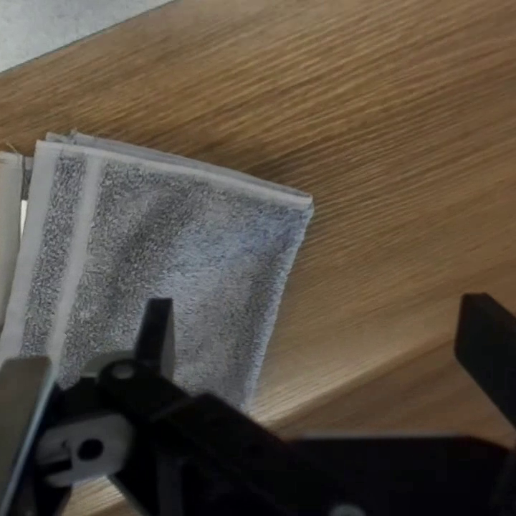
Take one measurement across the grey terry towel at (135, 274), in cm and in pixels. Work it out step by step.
Real size ≈ 15.7 cm
Edge pixels: (19, 249), (277, 306)
Size in pixels = √((277 - 19)² + (306 - 249)²) = 264 px
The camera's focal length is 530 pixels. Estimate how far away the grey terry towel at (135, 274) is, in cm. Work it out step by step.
Depth = focal length · real size / size in pixels = 530 · 15.7 / 264 = 31.5 cm
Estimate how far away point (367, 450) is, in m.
0.091
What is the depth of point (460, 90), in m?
0.337
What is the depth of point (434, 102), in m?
0.337
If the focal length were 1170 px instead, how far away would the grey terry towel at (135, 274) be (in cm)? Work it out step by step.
Depth = focal length · real size / size in pixels = 1170 · 15.7 / 264 = 69.6 cm
